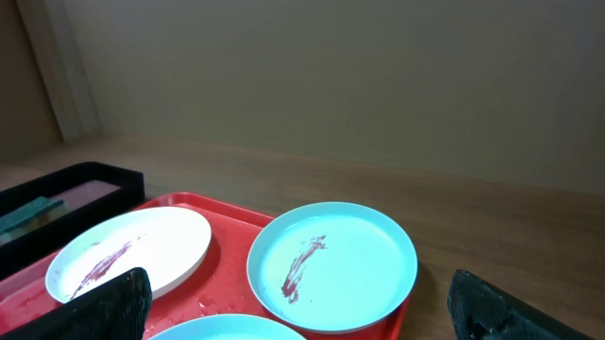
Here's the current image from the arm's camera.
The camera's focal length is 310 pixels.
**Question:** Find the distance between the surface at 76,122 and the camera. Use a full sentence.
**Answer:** The camera's distance to the surface at 76,122 comes out to 91.8 cm.

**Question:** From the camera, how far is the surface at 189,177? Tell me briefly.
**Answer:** The surface at 189,177 is at a depth of 62.2 cm.

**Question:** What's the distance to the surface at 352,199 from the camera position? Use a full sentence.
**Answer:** The estimated depth of the surface at 352,199 from the camera is 52.0 cm.

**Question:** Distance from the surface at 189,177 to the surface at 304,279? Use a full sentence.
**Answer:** The Euclidean distance from the surface at 304,279 to the surface at 189,177 measures 37.5 cm.

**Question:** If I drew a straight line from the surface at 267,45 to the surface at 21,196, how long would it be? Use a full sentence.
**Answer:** The Euclidean distance from the surface at 267,45 to the surface at 21,196 measures 52.5 cm.

